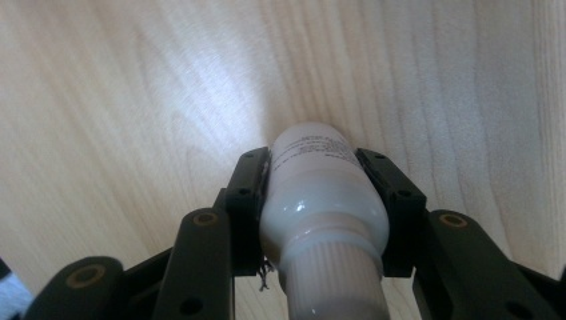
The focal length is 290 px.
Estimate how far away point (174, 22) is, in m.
0.104
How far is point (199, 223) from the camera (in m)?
0.070
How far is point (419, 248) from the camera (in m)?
0.073
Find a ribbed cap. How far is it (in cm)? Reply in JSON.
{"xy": [335, 291], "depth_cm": 5.3}
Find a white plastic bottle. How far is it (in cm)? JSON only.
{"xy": [323, 224], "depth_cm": 6.3}
